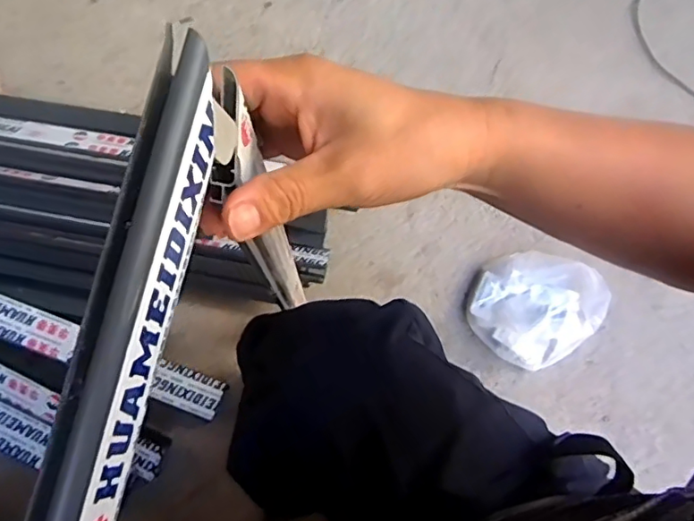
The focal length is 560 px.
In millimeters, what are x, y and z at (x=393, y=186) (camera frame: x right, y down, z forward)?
(20, -32, 237)

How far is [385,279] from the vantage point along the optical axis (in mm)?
921

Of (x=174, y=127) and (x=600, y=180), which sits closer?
(x=174, y=127)

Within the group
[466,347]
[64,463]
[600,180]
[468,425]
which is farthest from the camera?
[466,347]

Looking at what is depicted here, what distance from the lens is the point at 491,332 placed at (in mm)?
881

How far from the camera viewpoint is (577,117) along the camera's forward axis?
0.27 m

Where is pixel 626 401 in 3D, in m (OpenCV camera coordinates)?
(0.432, 0.215, 0.899)

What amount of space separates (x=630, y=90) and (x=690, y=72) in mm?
138

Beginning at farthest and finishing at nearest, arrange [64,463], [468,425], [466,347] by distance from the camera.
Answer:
[466,347]
[468,425]
[64,463]

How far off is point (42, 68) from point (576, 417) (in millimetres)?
1092

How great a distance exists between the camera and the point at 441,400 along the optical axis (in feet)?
1.47

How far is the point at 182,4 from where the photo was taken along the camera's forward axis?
1.04 meters

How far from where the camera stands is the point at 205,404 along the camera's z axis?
80.7 centimetres

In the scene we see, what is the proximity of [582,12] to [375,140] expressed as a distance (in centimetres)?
108.2

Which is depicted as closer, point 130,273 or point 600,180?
point 130,273

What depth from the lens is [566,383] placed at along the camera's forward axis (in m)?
0.88

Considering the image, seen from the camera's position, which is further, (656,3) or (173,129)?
(656,3)

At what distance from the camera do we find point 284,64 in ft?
0.74

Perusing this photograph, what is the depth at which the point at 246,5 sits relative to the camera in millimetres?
1049

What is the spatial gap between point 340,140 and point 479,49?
0.93m

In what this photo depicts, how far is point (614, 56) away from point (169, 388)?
0.99 m

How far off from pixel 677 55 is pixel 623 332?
1.880 feet

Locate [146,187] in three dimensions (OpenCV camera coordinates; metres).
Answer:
(-0.061, -0.022, 0.166)
